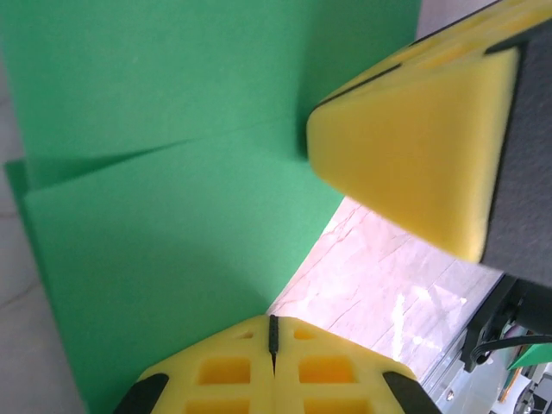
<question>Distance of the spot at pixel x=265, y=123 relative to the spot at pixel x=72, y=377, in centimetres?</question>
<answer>Estimated: 6.0 centimetres.</answer>
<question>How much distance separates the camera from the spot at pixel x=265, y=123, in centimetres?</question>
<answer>That's 7.0 centimetres.</answer>
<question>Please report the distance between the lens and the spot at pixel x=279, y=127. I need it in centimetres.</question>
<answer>Looks like 7.3 centimetres.</answer>
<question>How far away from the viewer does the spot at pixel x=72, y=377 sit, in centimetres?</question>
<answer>I'd estimate 6.0 centimetres.</answer>
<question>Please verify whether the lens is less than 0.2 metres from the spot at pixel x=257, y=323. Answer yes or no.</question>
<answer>yes</answer>
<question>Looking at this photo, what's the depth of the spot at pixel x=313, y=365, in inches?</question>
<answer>Looks like 2.7 inches.</answer>
